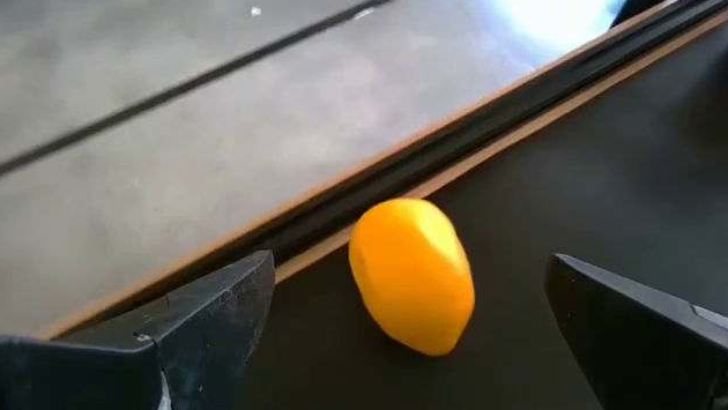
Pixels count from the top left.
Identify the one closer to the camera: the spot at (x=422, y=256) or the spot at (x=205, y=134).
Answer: spot at (x=422, y=256)
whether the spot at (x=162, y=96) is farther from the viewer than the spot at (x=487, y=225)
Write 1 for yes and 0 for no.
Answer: 1
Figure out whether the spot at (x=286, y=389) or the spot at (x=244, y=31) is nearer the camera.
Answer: spot at (x=286, y=389)
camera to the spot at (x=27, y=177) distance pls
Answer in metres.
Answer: 1.30
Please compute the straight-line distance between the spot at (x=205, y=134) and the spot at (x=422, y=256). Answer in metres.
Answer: 1.35
